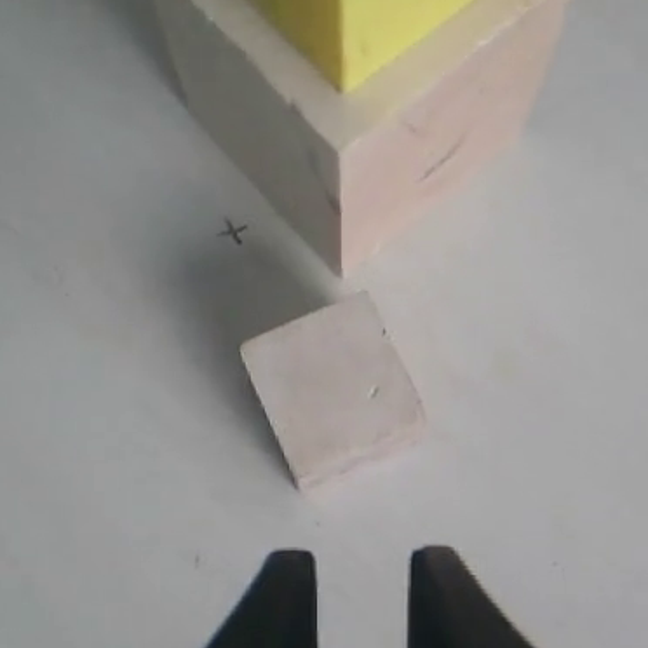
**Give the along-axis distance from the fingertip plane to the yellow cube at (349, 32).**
9.6 cm.

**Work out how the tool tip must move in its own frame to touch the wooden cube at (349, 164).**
0.1 cm left, 4.9 cm up, 11.2 cm forward.

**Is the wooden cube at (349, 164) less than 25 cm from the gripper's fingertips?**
Yes.

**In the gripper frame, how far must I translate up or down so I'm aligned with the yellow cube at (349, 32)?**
7.8 cm up.

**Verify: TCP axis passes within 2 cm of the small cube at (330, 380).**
Yes.

